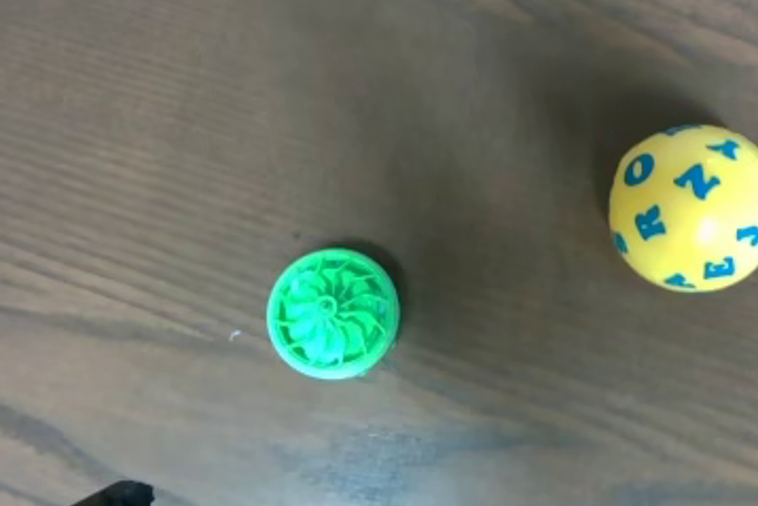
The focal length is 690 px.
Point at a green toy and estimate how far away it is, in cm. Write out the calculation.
Pixel: (335, 299)
Edge pixels: (267, 313), (399, 313)
Size in the image = 399 - 267 = 132 px
Actual size ≈ 5.1 cm
Depth = focal length * actual size / size in the image = 690 * 5.1 / 132 = 26.7 cm
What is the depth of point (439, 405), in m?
0.289
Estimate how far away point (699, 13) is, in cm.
32.7
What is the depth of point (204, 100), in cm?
31.1
